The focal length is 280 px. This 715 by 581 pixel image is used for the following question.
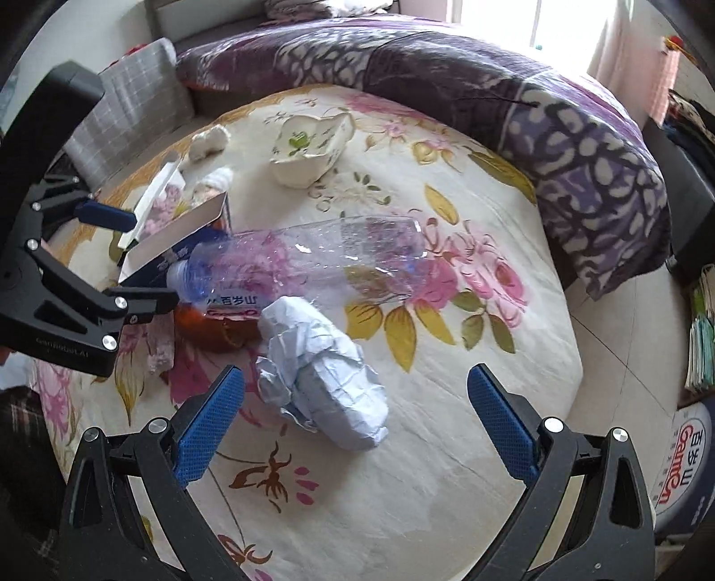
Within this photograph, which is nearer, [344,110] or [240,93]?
[344,110]

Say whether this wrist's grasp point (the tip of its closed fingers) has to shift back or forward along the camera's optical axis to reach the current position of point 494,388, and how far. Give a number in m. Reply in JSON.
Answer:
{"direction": "back", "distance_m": 0.043}

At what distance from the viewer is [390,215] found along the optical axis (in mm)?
228

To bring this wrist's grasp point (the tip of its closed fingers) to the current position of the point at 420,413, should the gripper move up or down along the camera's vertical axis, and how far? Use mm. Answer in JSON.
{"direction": "down", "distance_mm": 38}

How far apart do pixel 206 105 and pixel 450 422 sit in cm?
137.3

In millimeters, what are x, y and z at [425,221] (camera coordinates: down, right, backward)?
(-60, 57, -223)

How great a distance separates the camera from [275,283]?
6.17 inches

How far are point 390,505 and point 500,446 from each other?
0.10 metres

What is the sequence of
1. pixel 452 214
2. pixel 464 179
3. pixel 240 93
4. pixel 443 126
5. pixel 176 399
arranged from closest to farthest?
pixel 176 399
pixel 452 214
pixel 464 179
pixel 443 126
pixel 240 93

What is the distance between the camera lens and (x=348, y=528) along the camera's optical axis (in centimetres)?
12.0

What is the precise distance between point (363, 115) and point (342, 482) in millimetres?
402

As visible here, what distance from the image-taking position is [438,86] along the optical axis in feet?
1.05

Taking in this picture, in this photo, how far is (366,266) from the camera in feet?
0.54

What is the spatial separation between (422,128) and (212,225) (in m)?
0.29

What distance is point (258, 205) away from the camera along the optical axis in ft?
0.81

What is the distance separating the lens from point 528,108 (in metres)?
0.26

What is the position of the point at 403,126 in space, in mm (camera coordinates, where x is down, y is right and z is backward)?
(-214, 59, -307)

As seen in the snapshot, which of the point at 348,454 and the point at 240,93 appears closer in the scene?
the point at 348,454

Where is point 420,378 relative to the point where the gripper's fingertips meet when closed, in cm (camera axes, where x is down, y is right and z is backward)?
(1.8, 3.9, -3.6)

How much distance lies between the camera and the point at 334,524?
0.12 m

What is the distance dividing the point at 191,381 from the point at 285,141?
0.24 meters

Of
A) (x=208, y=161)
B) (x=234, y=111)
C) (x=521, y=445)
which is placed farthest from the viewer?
(x=234, y=111)

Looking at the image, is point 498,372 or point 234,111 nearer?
point 498,372

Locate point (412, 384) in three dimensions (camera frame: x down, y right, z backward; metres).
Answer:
(0.058, 0.034, -0.164)

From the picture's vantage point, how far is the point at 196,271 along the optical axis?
6.41 inches

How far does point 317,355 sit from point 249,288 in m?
0.06

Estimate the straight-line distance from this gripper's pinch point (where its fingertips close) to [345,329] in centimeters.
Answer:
5.6
